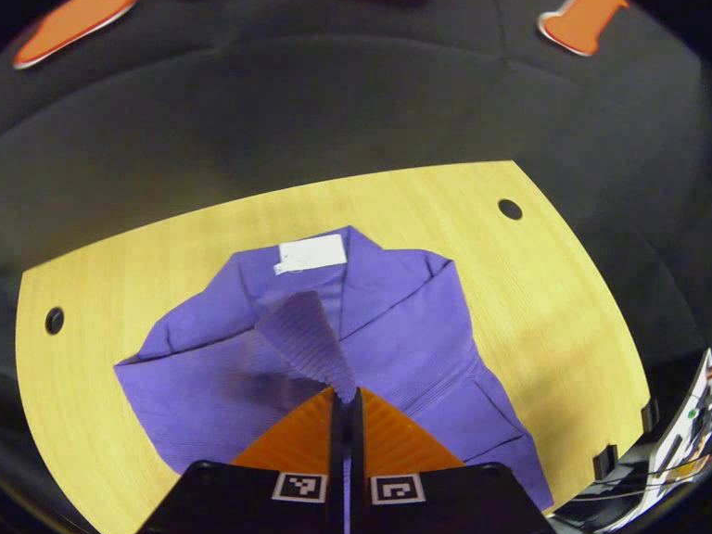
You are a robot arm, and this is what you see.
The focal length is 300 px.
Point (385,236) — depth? 446 millimeters
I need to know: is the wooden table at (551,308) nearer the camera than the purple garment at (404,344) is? No
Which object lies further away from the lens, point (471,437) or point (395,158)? Point (395,158)
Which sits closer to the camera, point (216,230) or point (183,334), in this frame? Point (183,334)
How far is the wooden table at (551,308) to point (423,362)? 289 millimeters
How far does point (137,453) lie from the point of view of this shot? 238 millimeters
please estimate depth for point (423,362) 332 millimeters
